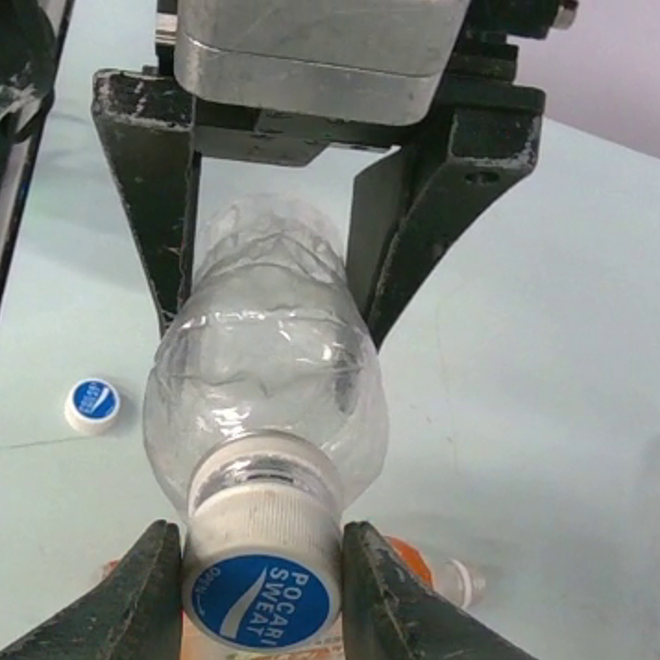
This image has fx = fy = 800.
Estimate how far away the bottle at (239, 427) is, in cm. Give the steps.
True size ≈ 5.7 cm
Endpoints: (144, 443), (385, 405)
Size in pixels = √((385 − 144)² + (443 − 405)²) = 244 px
Distance = focal length × true size ÷ size in pixels = 800 × 5.7 ÷ 244 = 18.7 cm
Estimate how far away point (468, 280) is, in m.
0.623
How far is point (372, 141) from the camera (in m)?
0.206
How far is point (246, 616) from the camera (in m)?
0.142
